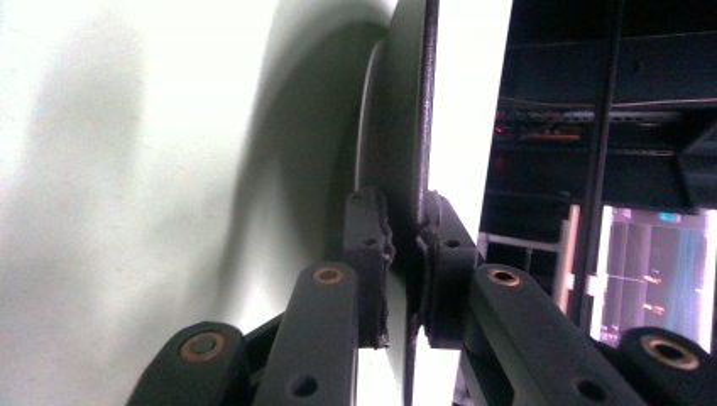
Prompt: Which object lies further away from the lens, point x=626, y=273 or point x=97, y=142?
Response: Point x=626, y=273

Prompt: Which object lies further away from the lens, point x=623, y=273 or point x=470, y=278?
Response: Point x=623, y=273

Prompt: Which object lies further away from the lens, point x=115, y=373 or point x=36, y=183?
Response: Point x=115, y=373

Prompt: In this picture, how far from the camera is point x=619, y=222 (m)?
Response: About 1.527 m

